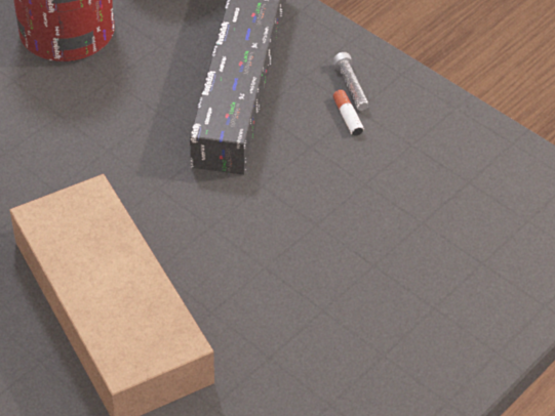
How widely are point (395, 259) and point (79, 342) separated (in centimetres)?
24.8

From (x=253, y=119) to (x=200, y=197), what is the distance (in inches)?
3.13

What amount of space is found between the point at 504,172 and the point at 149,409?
0.349 m

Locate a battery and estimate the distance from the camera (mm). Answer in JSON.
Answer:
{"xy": [348, 113], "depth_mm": 1168}

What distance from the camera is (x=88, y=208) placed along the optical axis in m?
1.059

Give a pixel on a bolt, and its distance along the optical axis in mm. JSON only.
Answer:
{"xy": [350, 79], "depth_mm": 1191}

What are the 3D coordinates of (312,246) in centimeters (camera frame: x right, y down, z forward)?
(2.6, 2.9, 109.1)

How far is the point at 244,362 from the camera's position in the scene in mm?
1022

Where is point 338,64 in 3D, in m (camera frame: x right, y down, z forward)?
(0.050, -0.120, 1.206)

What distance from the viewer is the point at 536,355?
1031 millimetres

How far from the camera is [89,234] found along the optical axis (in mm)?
1044

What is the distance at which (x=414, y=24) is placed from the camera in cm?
236.7

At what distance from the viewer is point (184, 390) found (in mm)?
996

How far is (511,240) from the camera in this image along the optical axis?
109.9cm

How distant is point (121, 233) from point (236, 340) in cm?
11.4

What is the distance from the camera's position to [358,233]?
1.100m

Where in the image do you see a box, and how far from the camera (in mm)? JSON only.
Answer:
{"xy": [113, 299], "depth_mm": 1006}
